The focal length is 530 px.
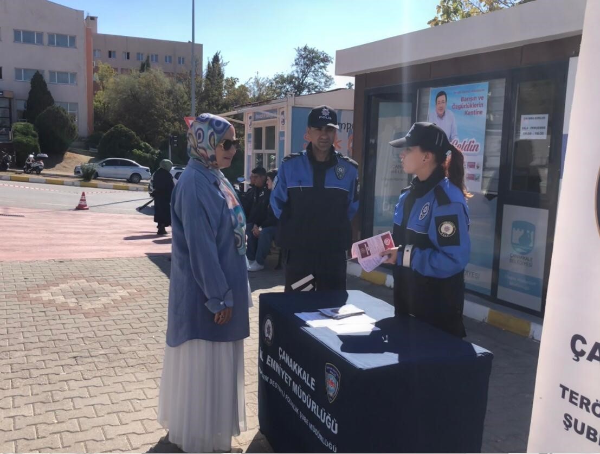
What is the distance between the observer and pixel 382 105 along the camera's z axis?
831 centimetres

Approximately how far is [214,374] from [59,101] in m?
50.7

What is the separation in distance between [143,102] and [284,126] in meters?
40.4

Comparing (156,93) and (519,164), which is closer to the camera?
(519,164)

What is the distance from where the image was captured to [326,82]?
69.5 m

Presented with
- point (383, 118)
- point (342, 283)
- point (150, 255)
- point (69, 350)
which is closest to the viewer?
point (342, 283)

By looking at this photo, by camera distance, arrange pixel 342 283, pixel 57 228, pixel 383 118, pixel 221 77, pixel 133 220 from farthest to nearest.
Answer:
pixel 221 77
pixel 133 220
pixel 57 228
pixel 383 118
pixel 342 283

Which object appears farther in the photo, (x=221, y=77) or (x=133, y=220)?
(x=221, y=77)

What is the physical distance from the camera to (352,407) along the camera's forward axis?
2.25 m

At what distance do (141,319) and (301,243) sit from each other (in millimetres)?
2811

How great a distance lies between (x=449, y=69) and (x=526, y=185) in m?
1.84

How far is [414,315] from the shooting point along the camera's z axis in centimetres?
305

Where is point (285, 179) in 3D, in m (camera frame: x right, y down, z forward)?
(-0.11, -0.37, 4.13)

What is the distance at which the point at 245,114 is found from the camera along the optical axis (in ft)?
45.6

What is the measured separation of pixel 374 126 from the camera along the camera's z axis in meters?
8.27

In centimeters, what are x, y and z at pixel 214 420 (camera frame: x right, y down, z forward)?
(-51, 115, 316)

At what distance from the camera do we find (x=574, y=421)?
149cm

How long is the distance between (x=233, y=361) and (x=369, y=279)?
5.08 metres

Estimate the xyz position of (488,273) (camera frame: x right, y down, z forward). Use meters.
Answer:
(2.35, 0.57, 6.61)

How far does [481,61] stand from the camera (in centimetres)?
642

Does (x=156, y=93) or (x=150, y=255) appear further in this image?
(x=156, y=93)

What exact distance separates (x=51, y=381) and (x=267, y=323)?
2.20m

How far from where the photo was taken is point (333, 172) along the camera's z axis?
403 cm
